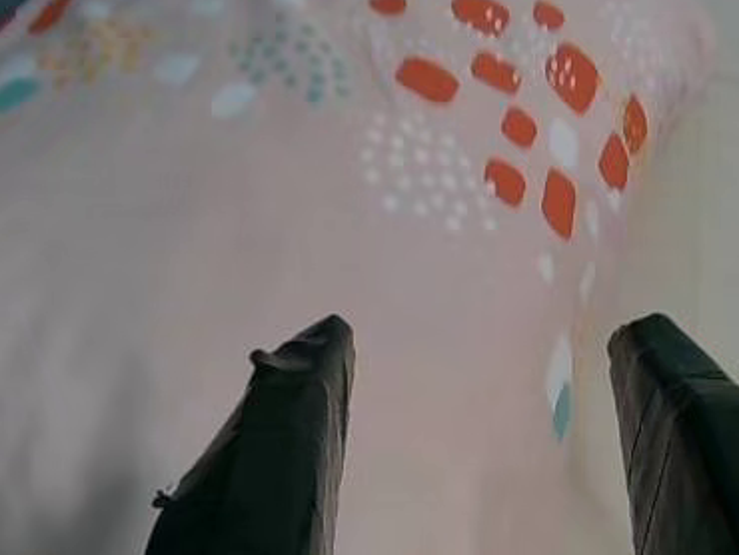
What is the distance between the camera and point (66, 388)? about 24.5 centimeters
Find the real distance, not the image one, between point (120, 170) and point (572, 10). about 26.5 centimeters
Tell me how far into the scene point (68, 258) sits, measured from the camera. about 26.9 centimeters
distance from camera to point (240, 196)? about 28.9 centimeters
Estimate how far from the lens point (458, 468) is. about 25.7 centimeters
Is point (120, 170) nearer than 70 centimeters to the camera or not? yes
